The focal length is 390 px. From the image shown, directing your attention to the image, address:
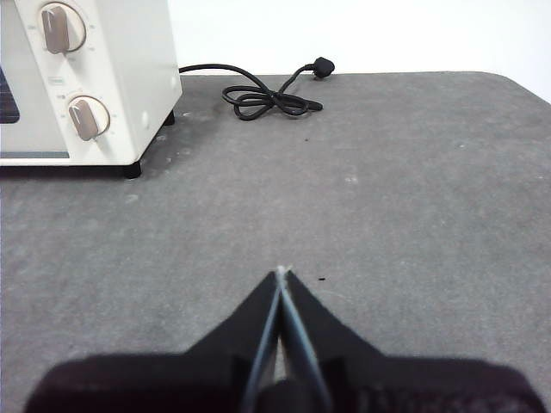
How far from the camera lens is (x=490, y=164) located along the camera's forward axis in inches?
17.15

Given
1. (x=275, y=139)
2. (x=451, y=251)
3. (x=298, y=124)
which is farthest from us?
(x=298, y=124)

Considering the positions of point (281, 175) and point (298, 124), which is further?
point (298, 124)

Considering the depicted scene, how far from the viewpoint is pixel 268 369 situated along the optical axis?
0.321ft

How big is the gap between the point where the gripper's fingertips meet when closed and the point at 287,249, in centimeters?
18.6

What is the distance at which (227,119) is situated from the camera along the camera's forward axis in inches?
21.70

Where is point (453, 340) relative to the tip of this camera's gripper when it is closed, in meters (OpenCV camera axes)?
(0.109, 0.060, 0.114)

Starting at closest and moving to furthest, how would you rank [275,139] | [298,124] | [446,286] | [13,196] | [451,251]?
[446,286] → [451,251] → [13,196] → [275,139] → [298,124]

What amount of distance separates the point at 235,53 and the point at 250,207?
441mm

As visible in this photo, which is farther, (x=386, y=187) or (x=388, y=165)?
(x=388, y=165)

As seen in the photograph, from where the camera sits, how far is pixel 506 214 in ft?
1.17

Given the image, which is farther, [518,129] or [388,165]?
[518,129]

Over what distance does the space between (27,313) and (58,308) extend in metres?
0.02

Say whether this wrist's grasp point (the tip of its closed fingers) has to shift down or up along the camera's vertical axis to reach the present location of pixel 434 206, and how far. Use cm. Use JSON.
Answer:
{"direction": "up", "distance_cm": 2.5}

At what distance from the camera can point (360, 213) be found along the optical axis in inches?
14.20

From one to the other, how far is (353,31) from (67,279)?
0.60m

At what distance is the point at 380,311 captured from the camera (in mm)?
267

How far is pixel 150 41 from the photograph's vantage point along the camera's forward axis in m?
0.41

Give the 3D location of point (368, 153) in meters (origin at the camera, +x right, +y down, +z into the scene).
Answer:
(0.102, -0.062, 0.461)

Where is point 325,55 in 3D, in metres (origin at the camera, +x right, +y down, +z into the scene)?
(0.079, -0.272, 0.705)

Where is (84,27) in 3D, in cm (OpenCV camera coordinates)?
(-15.5, -14.0, 30.6)

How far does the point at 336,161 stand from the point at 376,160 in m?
0.05

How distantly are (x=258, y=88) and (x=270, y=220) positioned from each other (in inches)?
11.03

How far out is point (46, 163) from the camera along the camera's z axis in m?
0.38

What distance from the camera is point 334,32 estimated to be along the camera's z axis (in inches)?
26.86

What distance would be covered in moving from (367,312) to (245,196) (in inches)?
6.83

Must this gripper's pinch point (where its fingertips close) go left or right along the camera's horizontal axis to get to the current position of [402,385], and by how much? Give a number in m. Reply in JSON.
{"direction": "right", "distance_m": 0.016}
